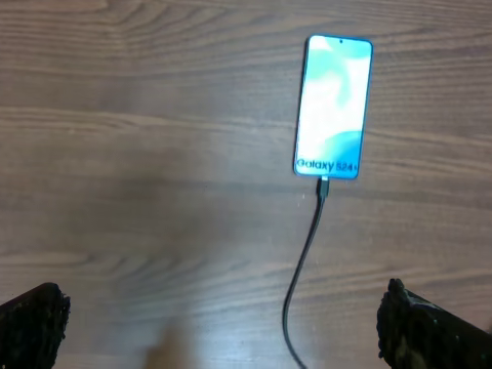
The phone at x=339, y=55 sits 370 mm from the camera.
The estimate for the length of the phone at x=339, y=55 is 156 mm.
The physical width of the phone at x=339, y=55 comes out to 74 mm.
